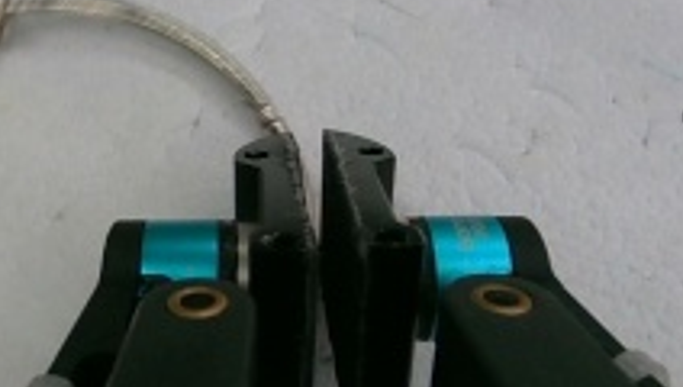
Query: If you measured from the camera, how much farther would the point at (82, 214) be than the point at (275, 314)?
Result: 1 in.
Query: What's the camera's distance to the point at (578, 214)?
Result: 5 in.
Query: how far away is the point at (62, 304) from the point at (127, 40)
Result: 2 in.
